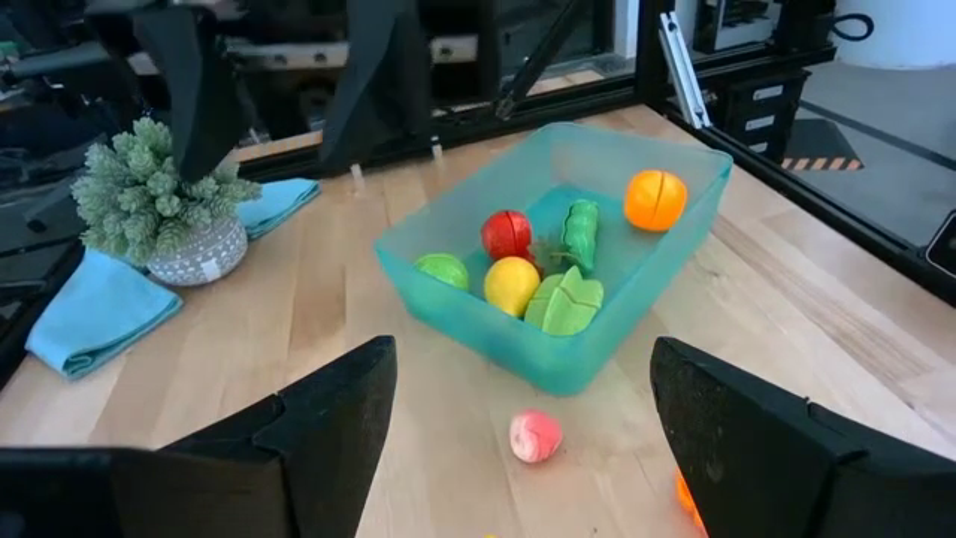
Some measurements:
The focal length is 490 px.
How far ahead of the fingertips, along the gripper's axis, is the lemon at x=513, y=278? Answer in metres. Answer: 0.242 metres more.
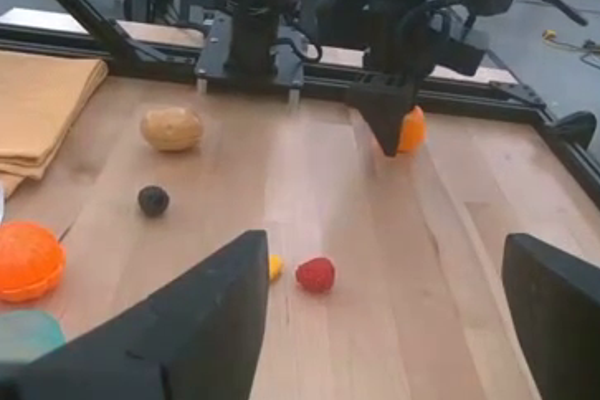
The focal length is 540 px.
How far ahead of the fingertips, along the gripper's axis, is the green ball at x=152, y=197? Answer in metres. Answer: 0.285 metres more.
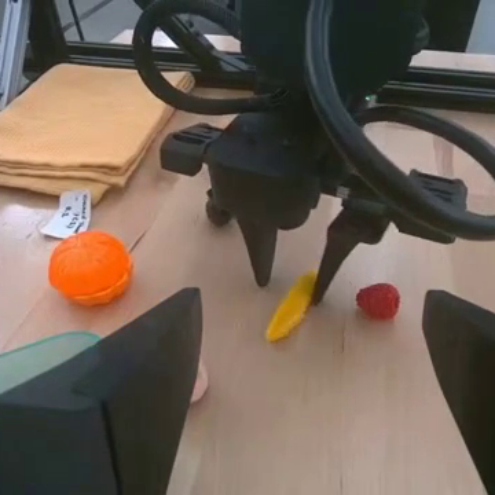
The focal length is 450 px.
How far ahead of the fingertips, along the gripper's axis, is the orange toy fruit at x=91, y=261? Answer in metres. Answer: 0.168 metres more.
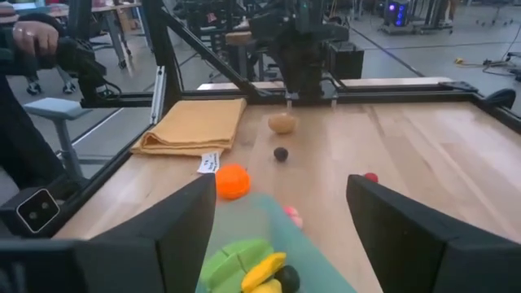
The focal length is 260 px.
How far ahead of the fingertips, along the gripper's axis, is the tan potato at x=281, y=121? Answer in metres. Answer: 0.402 metres more.
